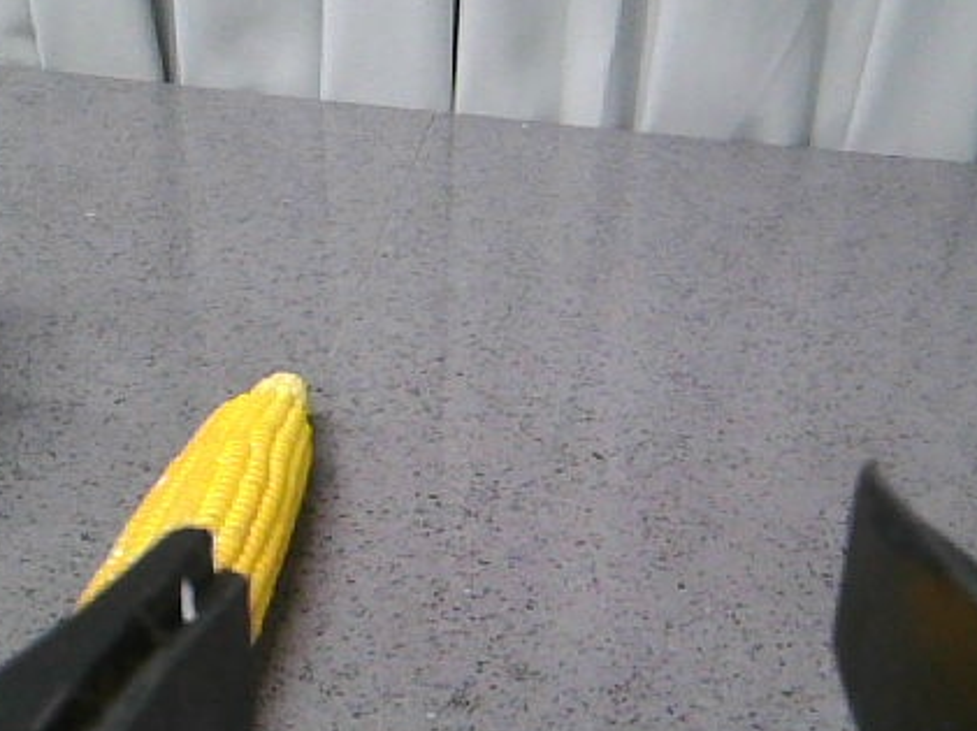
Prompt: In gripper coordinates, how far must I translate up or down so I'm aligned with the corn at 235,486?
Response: You'd move 12.1 centimeters down.

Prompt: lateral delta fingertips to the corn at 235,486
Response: Around 9.6 centimeters to the left.

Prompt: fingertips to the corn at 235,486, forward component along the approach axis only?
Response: Estimated 22.8 centimeters.

